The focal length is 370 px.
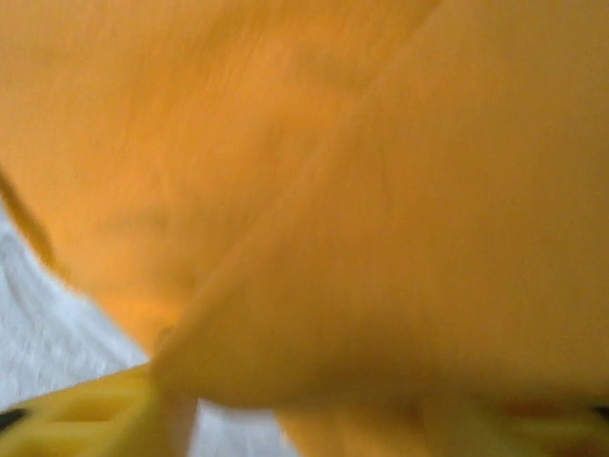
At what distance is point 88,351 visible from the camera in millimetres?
142

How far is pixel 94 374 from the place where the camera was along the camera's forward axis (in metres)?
0.141

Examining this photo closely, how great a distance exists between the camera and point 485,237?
0.080 m

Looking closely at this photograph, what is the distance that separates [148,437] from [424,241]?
6.5cm

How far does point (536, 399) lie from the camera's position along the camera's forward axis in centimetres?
6.7

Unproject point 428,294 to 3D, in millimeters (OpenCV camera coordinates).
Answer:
(26, 14, 80)

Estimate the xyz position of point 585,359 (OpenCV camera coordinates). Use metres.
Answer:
(0.055, 0.026, 0.072)

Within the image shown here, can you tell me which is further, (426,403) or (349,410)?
(349,410)

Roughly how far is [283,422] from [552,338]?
0.259 ft

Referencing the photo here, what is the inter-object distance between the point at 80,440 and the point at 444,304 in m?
0.071

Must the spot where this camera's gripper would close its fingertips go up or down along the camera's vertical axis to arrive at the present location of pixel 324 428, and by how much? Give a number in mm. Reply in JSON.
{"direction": "down", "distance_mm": 22}

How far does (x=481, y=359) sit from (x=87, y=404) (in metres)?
0.077

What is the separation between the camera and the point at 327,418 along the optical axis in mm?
105

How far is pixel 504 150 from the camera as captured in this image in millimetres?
82

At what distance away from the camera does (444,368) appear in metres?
0.079

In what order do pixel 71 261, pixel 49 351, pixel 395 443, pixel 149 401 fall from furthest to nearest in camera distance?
pixel 49 351, pixel 71 261, pixel 395 443, pixel 149 401

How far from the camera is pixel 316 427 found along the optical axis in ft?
0.351

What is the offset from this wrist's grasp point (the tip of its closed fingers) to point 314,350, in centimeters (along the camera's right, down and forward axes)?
(0.1, -0.9, -1.4)

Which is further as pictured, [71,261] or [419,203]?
[71,261]

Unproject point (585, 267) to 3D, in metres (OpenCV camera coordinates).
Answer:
(0.058, 0.008, 0.076)

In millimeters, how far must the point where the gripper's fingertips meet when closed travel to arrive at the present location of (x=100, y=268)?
73

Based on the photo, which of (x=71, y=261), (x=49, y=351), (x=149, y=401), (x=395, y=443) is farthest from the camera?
(x=49, y=351)

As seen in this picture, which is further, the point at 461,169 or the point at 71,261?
the point at 71,261

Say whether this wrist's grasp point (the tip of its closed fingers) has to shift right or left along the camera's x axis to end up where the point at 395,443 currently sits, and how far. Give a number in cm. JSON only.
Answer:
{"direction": "right", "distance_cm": 2.3}

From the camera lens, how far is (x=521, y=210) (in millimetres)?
80

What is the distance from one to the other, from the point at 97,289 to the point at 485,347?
115 millimetres

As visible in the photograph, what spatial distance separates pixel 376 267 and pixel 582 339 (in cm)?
4.3
